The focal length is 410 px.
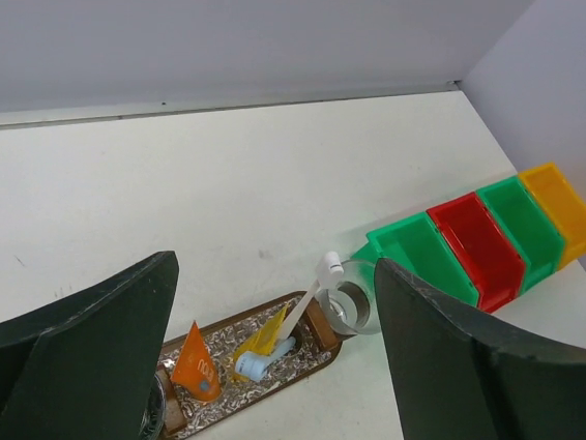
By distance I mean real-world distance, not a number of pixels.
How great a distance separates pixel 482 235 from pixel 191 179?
18.59 inches

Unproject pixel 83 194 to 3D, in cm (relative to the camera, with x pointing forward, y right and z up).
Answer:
(52.3, -27.3, 3.4)

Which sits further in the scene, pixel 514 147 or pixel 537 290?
pixel 514 147

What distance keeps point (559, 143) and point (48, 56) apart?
2.964 feet

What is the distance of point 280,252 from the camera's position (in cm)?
58.4

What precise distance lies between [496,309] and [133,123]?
0.624 m

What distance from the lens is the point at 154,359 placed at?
12.9 cm

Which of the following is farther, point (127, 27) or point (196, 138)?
point (196, 138)

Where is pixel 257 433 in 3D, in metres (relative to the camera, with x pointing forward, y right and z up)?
(0.465, -0.041, -0.245)

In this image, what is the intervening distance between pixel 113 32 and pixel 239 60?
192 millimetres

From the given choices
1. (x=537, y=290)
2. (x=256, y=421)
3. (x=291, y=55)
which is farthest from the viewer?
(x=537, y=290)

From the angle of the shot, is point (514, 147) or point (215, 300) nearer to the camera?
point (215, 300)

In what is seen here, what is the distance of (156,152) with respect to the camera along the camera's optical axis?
1.933 feet

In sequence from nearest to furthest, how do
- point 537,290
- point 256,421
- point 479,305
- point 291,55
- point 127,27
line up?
point 256,421
point 127,27
point 479,305
point 291,55
point 537,290

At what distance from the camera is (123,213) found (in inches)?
20.86

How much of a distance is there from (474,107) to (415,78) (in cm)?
18.4

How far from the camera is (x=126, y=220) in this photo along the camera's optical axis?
52.7cm

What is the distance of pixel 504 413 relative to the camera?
0.195 ft

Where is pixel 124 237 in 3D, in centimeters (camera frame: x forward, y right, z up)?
(51.6, -21.5, -2.3)

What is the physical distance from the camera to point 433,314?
0.091 meters

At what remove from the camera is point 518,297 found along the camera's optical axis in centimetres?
70.2

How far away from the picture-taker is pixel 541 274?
27.03 inches

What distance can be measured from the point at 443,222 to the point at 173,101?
0.483 m
